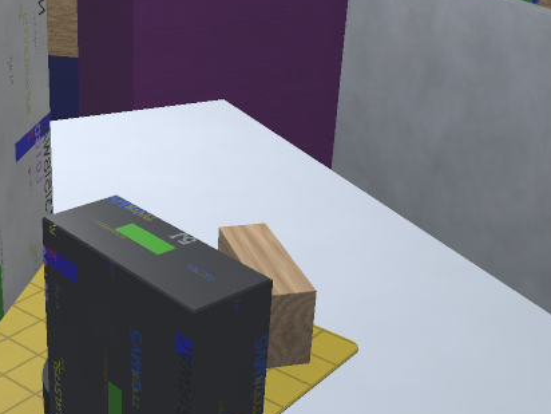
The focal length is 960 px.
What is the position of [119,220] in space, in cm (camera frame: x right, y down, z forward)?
(-6.7, 0.6, 41.0)

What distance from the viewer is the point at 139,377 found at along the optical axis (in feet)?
1.260

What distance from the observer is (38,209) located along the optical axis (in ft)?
2.410

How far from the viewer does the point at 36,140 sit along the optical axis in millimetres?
714

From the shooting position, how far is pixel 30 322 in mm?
683

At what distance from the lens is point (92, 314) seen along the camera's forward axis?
0.398 m

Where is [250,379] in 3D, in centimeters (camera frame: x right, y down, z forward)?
(-1.0, 6.9, 38.5)

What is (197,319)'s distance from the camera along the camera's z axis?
1.144 ft

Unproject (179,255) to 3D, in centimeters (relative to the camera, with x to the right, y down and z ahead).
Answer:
(-3.8, 1.9, 38.5)

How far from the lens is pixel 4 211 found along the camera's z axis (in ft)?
2.180

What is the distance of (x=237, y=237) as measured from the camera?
704mm

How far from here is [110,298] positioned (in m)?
0.385
